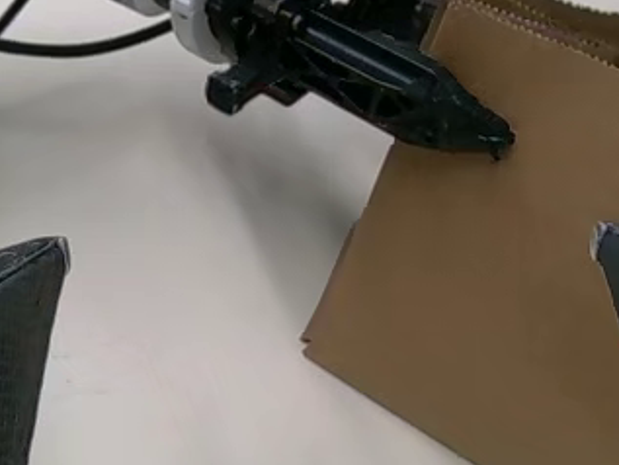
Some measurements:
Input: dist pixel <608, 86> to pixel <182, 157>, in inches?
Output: 8 in
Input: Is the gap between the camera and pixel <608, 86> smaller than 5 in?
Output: no
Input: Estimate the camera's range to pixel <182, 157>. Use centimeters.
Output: 36 cm
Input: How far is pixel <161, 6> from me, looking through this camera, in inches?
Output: 11 in
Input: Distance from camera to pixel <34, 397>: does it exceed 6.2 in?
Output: no
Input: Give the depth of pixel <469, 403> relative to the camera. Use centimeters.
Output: 27 cm
